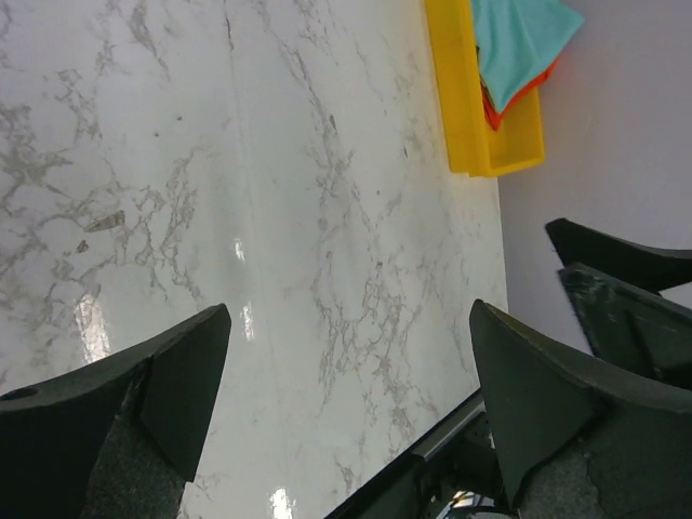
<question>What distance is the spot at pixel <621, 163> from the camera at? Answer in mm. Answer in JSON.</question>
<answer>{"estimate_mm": 674}</answer>
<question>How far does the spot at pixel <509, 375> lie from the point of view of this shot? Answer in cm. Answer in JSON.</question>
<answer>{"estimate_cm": 11.1}</answer>
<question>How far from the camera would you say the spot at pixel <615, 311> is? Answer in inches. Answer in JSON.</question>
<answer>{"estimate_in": 8.3}</answer>
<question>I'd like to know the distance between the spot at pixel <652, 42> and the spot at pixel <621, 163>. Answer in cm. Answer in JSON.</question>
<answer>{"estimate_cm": 17.7}</answer>
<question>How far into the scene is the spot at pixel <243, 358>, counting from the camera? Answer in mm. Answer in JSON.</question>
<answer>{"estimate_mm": 344}</answer>
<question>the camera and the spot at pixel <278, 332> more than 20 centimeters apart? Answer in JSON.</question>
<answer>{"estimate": true}</answer>
